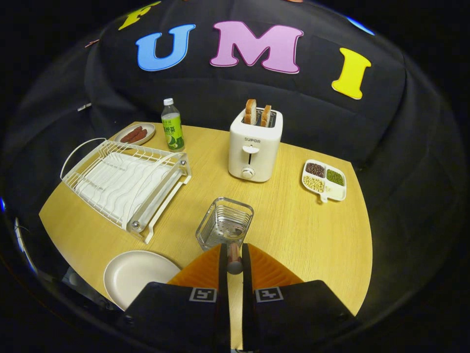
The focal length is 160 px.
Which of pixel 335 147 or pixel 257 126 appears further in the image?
pixel 335 147

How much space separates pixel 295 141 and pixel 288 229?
0.52m

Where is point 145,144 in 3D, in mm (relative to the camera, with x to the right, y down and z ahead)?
(-360, -151, 559)

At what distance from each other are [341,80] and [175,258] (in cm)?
84.2

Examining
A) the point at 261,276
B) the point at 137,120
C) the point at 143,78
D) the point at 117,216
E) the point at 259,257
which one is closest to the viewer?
the point at 261,276

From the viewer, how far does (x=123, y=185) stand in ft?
1.23

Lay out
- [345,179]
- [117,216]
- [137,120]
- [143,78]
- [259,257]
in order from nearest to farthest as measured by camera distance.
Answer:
[259,257]
[117,216]
[345,179]
[143,78]
[137,120]

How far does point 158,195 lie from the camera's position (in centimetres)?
35.5

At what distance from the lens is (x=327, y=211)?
0.35 m

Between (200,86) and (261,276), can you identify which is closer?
(261,276)

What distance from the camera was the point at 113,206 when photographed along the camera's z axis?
1.049 feet

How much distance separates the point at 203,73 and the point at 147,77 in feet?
1.02

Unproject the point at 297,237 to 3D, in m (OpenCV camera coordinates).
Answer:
(0.134, 0.149, 0.300)

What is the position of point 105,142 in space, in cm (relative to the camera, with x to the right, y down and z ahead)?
(-49.8, -15.7, 45.4)

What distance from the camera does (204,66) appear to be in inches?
19.72

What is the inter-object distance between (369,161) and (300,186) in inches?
23.62

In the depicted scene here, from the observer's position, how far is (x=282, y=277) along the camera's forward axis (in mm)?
80

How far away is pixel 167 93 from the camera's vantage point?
2.026 feet

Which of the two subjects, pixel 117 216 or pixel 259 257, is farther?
pixel 117 216

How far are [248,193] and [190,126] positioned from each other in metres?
0.54

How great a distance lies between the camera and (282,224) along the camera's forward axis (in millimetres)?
327

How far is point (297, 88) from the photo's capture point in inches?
19.87

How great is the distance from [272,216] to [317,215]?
11.8 cm
